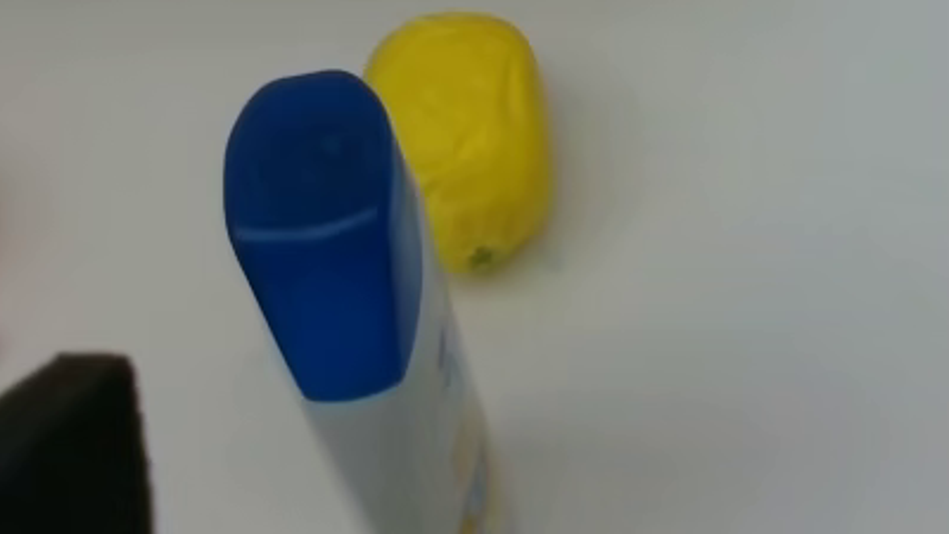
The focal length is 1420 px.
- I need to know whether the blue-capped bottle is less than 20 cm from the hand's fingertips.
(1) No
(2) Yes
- (2) Yes
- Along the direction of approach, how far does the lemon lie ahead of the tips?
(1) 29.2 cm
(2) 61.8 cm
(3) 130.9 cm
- (1) 29.2 cm
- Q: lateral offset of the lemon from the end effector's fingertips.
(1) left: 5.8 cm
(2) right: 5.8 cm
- (1) left: 5.8 cm
